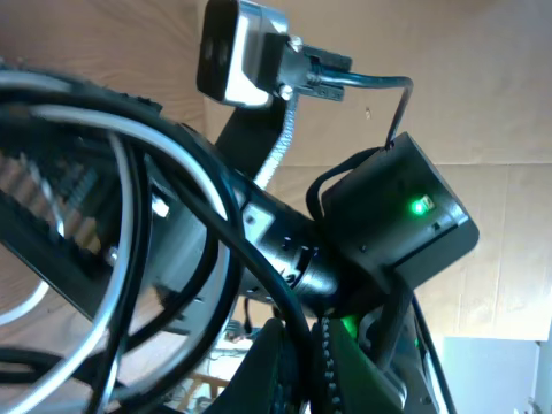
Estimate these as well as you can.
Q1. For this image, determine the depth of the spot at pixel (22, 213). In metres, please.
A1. 0.114 metres

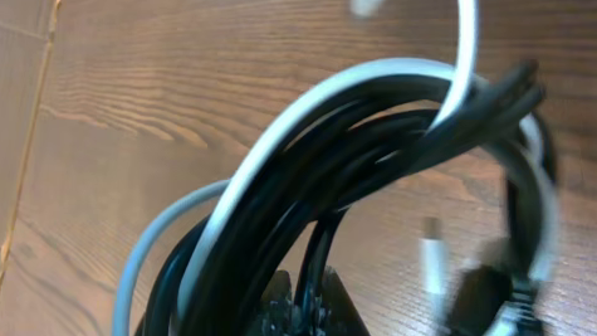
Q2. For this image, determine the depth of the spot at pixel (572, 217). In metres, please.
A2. 0.200 metres

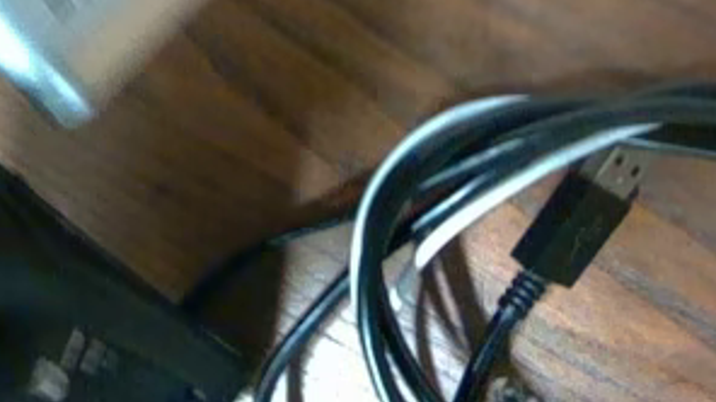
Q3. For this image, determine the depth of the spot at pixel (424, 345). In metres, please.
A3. 0.176 metres

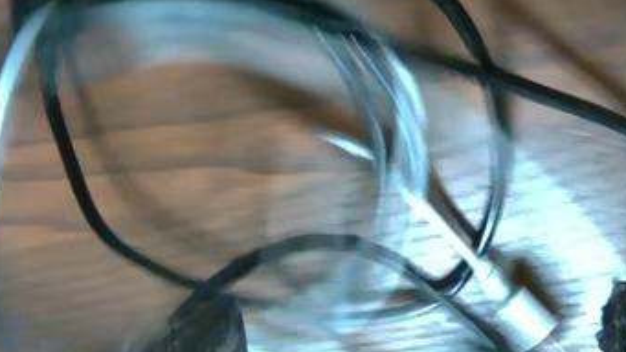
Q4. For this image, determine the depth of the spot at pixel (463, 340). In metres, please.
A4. 0.185 metres

